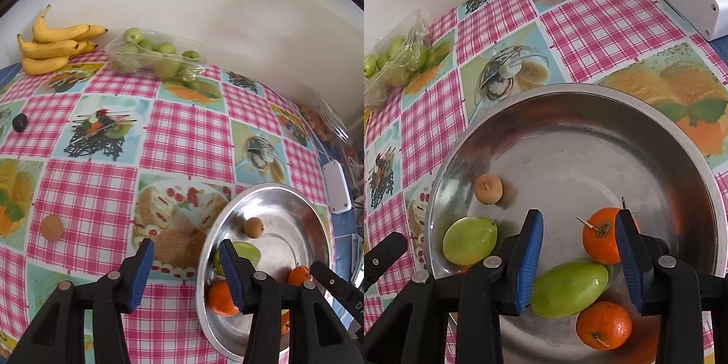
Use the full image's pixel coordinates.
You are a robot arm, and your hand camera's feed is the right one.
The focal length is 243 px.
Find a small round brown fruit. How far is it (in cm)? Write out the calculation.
Location: (488, 188)
Edges: (488, 173), (488, 204)
Apparent size = 204 - 173 = 31 px
Actual size ≈ 2.6 cm
Depth = focal length × actual size / apparent size = 243 × 2.6 / 31 = 20.4 cm
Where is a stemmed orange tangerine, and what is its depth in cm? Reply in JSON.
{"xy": [602, 240], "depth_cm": 13.8}
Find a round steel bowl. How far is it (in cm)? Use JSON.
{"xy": [697, 152], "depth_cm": 13.6}
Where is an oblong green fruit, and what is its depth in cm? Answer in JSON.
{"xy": [569, 289], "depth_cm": 13.5}
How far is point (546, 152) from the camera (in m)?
0.202
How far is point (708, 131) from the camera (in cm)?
16.9
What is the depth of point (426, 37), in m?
0.307
